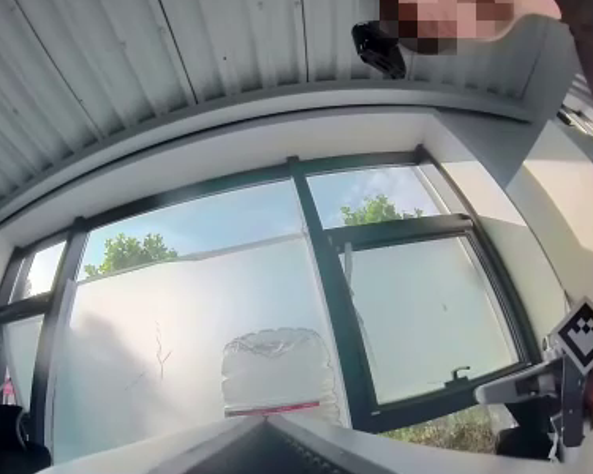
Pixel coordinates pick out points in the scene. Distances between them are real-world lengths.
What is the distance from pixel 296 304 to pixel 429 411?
2.372 ft

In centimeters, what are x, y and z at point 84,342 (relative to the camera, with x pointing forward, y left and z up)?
(94.3, 120.2, -53.0)

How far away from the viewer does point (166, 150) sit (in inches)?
52.93

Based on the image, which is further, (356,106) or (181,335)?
(356,106)

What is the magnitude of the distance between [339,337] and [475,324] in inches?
26.58

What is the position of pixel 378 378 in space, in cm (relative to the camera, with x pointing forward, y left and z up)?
(82.4, -34.7, -54.2)

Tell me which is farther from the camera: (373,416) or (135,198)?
(135,198)

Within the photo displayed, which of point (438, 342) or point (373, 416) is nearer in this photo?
point (373, 416)

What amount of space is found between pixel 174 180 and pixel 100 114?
27.83 inches

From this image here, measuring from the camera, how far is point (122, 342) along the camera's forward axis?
948 mm

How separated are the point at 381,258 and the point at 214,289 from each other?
844 mm

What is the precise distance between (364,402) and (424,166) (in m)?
1.543

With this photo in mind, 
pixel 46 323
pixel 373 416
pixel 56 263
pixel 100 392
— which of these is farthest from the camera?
pixel 56 263

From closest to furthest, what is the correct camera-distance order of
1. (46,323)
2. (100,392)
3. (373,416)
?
(373,416), (100,392), (46,323)

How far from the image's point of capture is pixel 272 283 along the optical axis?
112.8 centimetres

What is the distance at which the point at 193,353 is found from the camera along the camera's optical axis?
0.920m

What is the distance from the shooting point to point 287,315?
1.026 meters

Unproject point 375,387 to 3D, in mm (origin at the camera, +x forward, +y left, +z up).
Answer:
(799, -332, -571)

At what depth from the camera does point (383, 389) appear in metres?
0.797

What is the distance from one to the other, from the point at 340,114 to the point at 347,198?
501 mm

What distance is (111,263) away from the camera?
1273 mm

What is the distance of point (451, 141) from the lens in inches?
53.64

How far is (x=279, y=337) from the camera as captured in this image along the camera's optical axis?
0.415 m
